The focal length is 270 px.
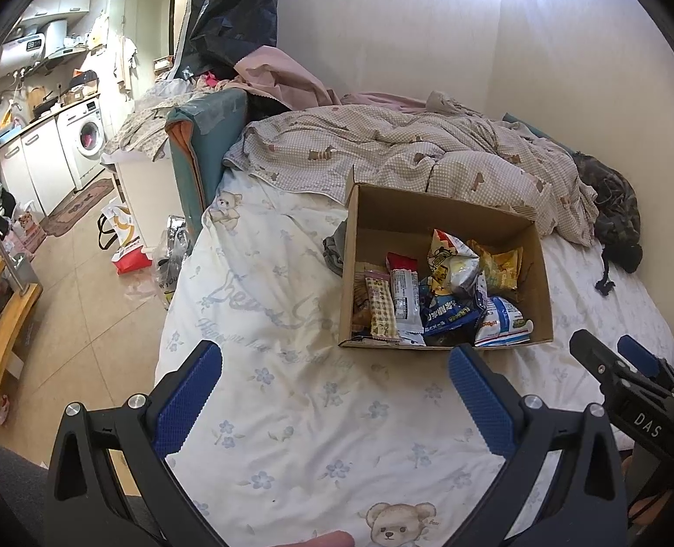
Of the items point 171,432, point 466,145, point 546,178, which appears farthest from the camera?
point 466,145

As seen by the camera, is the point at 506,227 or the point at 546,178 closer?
the point at 506,227

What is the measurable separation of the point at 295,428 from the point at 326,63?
5.689ft

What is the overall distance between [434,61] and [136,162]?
5.616 ft

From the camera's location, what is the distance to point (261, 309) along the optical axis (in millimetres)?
352

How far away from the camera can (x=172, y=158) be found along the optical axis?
45.2 centimetres

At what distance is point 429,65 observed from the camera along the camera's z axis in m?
1.248

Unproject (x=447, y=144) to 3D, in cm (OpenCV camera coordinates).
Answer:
(30.0, -34.6, 62.2)

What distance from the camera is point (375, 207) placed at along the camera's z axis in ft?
1.131

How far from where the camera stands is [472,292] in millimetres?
309

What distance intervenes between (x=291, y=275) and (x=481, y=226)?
302 mm

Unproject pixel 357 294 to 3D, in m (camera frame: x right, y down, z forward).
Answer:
(0.026, 0.026, 0.333)

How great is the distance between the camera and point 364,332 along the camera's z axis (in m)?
0.305

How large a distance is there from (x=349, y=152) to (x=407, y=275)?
456 mm

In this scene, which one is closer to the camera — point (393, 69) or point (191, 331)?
point (191, 331)

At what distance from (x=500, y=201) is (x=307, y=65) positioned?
1.430m

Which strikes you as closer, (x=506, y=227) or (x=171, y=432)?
(x=171, y=432)

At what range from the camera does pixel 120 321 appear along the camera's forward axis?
2.576ft

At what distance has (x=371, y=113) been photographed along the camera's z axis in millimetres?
688

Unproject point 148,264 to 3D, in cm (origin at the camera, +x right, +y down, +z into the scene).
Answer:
(-79.7, -3.5, 93.4)

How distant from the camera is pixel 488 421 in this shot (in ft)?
0.231

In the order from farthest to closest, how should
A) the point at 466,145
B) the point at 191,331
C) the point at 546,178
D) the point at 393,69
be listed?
the point at 393,69, the point at 466,145, the point at 546,178, the point at 191,331

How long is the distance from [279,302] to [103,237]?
121.1cm
